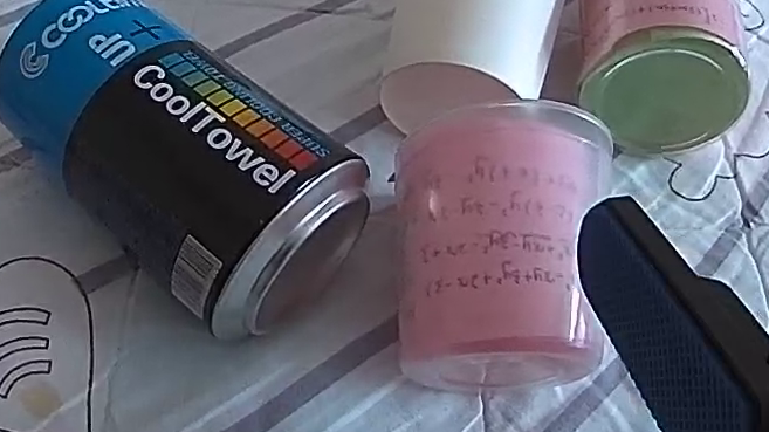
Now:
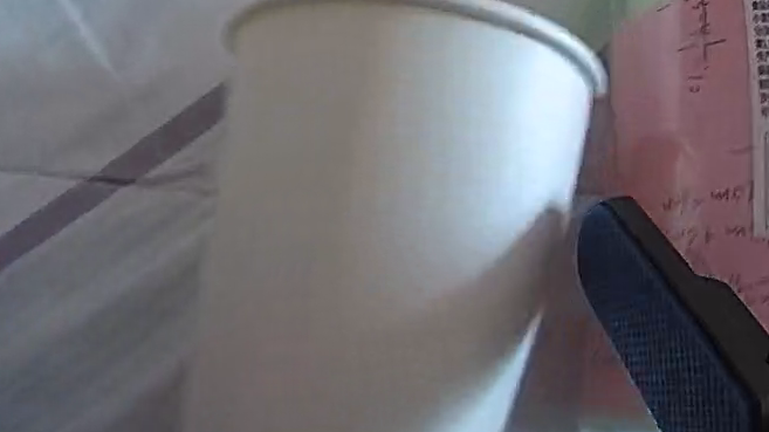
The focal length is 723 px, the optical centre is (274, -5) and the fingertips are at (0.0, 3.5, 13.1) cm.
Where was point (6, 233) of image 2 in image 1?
[258, 30]
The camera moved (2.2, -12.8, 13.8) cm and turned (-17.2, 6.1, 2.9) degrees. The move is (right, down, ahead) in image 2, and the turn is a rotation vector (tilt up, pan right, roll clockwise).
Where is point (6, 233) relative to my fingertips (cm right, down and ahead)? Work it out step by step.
In image 1: (258, 30)
Lens distortion: noticeable, but triangulation still works here
Corrected for the turn = (258, 30) rotated by (17.2, -6.1, -2.9) degrees = (174, -189)
Disparity in y = -189 - 233 = -422 px
Pixels from centre = -189 - (-5) = -184 px
Depth = (focal length * move down - pixels from centre * move ahead) / disparity = (723 * (-12.8) - (-184) * 13.8) / (-422) = (-9254.4 - (-2539.2)) / (-422) = -6715.2 / (-422) = 15.9 cm
Right of the camera ≈ -6.5 cm
Down from the camera ≈ 5.7 cm
Offset = (right, down, depth) - fingertips = (-6.5, 5.7, 15.9) - (0.0, 3.5, 13.1) = (-6.5, 2.2, 2.8) cm
Between the fingers? no
